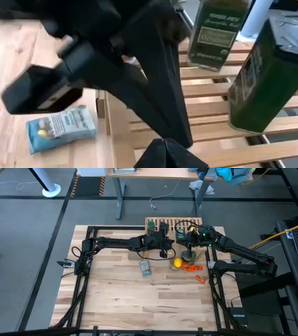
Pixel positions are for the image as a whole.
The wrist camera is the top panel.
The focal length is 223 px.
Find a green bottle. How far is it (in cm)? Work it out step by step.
Position in the image: (220, 22)
Edge pixels: (194, 22), (237, 33)
Apparent size = √((237 − 194)² + (33 − 22)²) = 44 px
Real size ≈ 4.6 cm
Distance from the camera = focal length × real size / apparent size = 223 × 4.6 / 44 = 23.3 cm
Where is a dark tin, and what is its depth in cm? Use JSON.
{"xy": [269, 73], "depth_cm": 16.7}
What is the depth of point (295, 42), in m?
0.159
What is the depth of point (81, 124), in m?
0.381
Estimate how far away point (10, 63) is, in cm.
50.3
